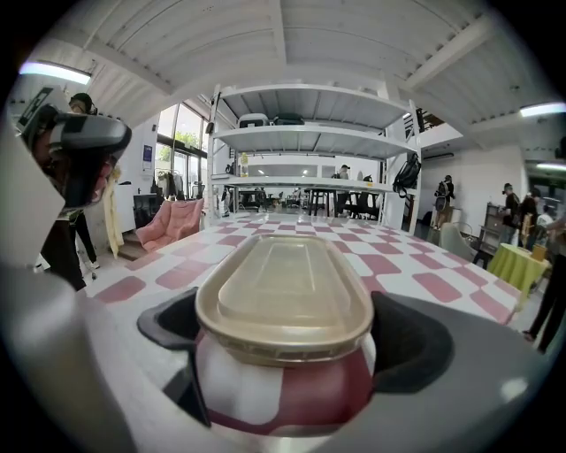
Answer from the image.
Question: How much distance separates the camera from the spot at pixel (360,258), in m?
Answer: around 0.255 meters

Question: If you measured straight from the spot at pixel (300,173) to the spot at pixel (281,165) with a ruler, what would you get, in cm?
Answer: around 127.3 centimeters

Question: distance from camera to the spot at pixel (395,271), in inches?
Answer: around 7.8 inches

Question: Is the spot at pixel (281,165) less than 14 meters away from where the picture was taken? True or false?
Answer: true

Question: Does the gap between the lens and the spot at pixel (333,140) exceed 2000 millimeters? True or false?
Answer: false

